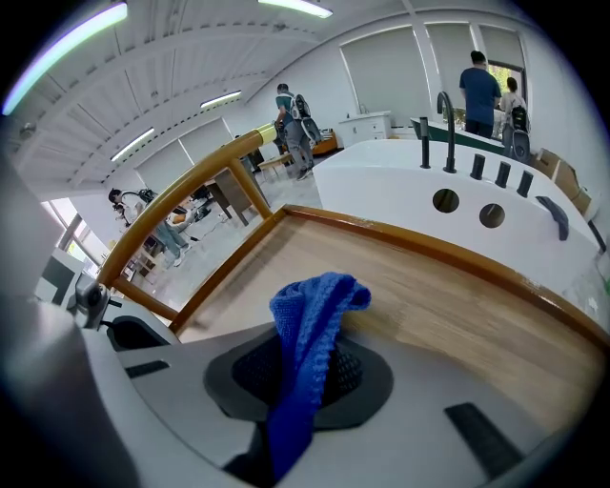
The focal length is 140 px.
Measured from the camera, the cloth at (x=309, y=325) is 0.074 m away.
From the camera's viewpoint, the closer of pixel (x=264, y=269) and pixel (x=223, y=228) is pixel (x=264, y=269).
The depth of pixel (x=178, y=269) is 1.906 m.
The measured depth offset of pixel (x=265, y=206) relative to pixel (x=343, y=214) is 0.068 m.
